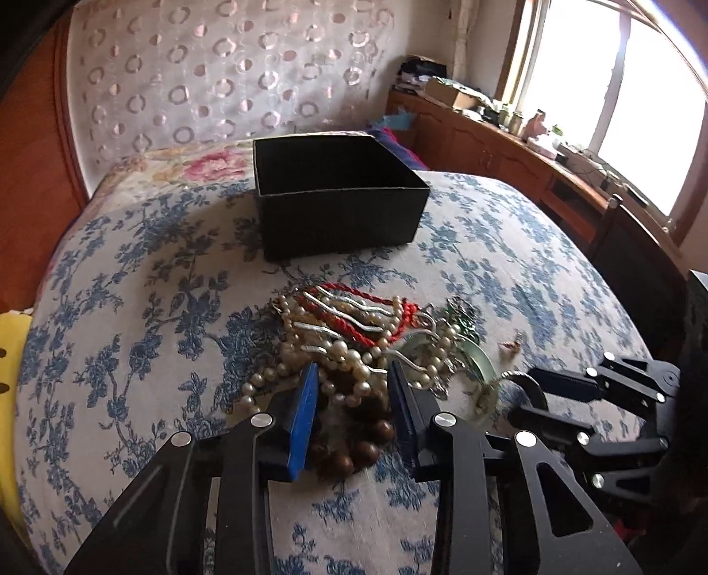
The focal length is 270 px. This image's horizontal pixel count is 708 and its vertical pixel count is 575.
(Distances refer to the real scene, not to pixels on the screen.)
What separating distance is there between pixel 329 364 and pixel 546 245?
323 mm

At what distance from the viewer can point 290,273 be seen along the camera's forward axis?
189 mm

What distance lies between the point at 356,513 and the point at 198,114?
211.0 centimetres

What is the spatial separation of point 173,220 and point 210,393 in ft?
0.604

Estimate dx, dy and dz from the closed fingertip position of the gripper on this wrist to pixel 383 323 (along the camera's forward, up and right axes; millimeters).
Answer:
(15, 23, 17)

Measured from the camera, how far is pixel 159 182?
78.8 centimetres

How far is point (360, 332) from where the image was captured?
13.4 cm

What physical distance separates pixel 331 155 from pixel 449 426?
26.7cm

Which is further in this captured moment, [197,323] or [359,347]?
[197,323]

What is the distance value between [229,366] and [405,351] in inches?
3.89

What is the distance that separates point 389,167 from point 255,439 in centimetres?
24.2

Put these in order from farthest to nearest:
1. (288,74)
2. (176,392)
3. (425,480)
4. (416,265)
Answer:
1. (288,74)
2. (416,265)
3. (176,392)
4. (425,480)

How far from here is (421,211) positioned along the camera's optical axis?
0.202m

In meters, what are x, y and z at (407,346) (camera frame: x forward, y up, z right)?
(0.148, -0.025, 0.030)

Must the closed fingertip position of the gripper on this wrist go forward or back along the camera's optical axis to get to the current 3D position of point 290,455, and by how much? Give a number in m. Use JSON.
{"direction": "back", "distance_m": 0.063}

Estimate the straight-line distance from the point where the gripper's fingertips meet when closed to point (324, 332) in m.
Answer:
0.024

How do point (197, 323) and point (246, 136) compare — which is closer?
point (197, 323)

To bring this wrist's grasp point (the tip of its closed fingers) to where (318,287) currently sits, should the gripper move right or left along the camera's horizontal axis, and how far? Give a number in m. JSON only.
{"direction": "left", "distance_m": 0.021}

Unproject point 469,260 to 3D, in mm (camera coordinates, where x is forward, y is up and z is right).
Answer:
(229, 37, 105)

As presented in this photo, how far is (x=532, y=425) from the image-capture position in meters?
0.117

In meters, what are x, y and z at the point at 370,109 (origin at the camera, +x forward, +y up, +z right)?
(1.761, 1.516, 0.132)

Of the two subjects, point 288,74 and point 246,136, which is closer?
point 288,74

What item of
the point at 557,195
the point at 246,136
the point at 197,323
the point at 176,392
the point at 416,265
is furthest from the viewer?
the point at 246,136

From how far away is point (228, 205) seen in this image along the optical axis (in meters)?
0.237

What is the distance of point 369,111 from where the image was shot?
1779 millimetres

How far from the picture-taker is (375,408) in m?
0.123

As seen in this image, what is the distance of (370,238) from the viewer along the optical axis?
20.8cm
